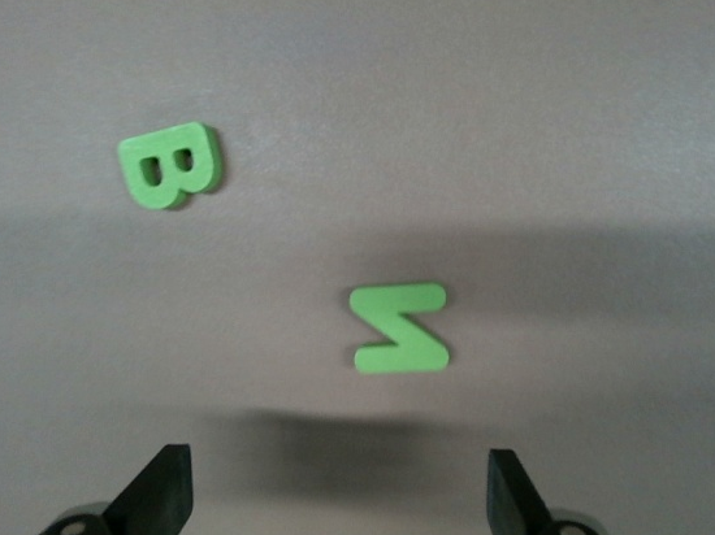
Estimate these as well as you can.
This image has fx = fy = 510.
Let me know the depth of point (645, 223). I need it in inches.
6.5 in

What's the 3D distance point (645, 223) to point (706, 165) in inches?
1.0 in

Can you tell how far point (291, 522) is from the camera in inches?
7.5 in

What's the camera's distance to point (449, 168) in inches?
6.7 in

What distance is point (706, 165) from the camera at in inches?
6.3 in

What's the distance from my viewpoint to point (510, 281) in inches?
6.8 in

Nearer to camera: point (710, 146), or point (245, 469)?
point (710, 146)

